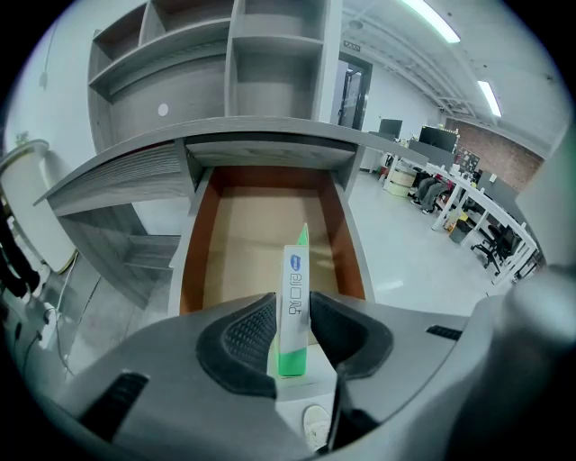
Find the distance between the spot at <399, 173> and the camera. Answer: 1.881 m
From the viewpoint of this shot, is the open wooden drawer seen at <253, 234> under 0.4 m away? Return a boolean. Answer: true
